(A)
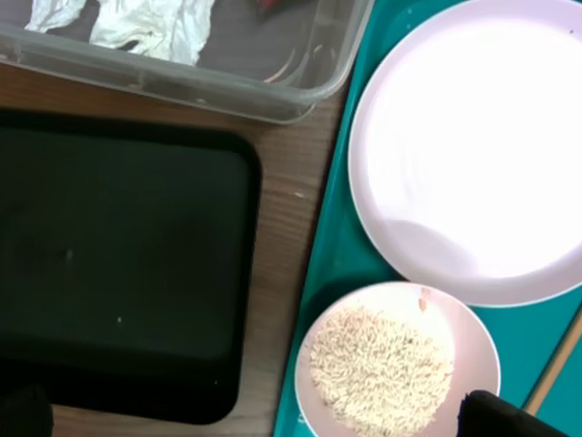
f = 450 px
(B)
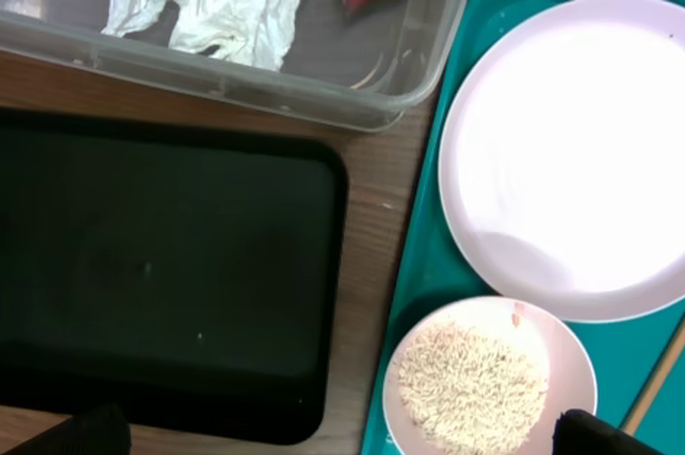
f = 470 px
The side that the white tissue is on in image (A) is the left.
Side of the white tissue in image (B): left.
